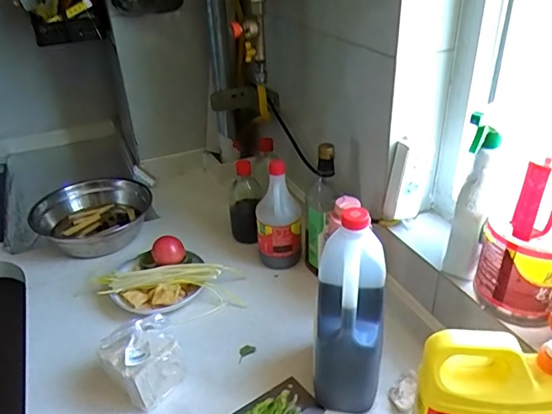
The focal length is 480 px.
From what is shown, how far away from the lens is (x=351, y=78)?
3.382 ft

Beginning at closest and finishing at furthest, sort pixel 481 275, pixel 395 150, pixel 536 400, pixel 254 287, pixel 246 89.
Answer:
1. pixel 536 400
2. pixel 481 275
3. pixel 395 150
4. pixel 254 287
5. pixel 246 89

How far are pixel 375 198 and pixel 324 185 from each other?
0.093 m

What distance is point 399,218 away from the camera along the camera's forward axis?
80.0 centimetres

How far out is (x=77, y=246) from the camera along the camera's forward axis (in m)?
1.053

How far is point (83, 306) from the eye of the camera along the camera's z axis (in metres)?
0.925

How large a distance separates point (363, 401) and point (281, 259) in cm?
36.1

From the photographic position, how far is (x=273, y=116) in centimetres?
111.8

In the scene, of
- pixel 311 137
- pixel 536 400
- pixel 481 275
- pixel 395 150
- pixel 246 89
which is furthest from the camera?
pixel 246 89

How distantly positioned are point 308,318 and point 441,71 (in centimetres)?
45.1

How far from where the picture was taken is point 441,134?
793mm

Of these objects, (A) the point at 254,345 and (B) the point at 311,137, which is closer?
(A) the point at 254,345

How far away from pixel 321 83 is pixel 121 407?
0.734 metres

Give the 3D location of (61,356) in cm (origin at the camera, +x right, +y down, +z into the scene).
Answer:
(-35.9, 25.1, 80.2)

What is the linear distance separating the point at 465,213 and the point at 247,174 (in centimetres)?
50.0

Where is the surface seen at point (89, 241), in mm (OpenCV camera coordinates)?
(-402, 75, 1030)

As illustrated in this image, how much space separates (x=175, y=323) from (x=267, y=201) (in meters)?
0.271

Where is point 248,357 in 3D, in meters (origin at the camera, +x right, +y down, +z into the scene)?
(-0.044, 0.242, 0.767)

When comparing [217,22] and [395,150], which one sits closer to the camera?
[395,150]

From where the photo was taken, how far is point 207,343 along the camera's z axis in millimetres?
791

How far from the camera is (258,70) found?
989mm

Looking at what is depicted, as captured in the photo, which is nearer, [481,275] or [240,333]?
[481,275]

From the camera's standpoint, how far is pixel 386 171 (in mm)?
793
